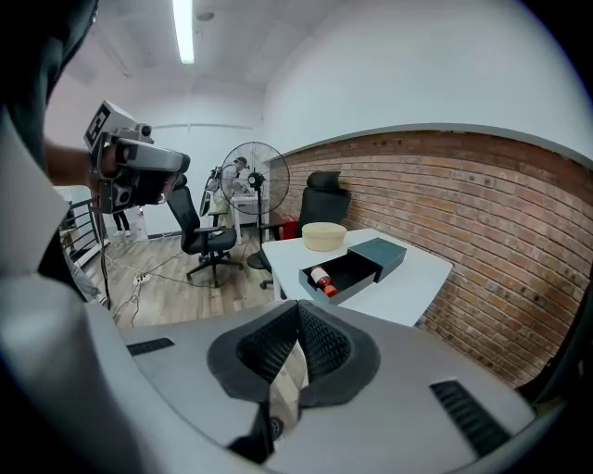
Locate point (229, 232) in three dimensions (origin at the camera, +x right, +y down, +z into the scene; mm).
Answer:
(-819, -7, 1592)

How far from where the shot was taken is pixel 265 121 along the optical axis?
2314 millimetres

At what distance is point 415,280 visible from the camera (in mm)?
421

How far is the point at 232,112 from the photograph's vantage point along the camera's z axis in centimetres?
211.4

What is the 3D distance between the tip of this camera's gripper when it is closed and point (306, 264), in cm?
42.4

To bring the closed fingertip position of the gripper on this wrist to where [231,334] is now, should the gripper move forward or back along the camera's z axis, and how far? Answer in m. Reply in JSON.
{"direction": "back", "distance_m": 0.054}

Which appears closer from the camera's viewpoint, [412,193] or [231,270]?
[412,193]

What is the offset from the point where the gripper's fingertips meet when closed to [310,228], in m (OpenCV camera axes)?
(0.072, -0.078, 0.561)

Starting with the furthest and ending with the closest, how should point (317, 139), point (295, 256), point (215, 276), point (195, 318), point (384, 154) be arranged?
point (215, 276)
point (317, 139)
point (195, 318)
point (384, 154)
point (295, 256)

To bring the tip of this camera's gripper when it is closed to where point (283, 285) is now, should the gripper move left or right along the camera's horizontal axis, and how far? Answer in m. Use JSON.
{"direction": "left", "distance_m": 0.036}

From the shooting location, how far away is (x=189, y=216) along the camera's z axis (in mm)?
1282

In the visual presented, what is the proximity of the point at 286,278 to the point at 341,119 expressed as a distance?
121.9 cm

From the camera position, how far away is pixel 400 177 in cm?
75.1

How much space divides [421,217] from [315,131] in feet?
3.874

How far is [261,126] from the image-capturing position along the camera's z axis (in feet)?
8.118

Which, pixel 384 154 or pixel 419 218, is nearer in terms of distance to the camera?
pixel 419 218

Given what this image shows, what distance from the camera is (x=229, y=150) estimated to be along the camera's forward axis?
7.781ft

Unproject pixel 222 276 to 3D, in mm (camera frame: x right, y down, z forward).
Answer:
(-884, 511, 1513)

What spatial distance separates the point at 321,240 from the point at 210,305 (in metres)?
1.224

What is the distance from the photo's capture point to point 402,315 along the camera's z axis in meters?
0.290

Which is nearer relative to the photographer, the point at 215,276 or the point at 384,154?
the point at 384,154

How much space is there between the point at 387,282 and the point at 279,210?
7.675 ft

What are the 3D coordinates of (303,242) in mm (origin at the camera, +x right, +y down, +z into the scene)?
(30, 42, 675)

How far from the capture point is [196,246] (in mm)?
1219

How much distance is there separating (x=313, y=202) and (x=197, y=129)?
8.939ft

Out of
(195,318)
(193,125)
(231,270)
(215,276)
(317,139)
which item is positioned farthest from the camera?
(193,125)

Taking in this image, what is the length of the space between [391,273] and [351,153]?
1.028m
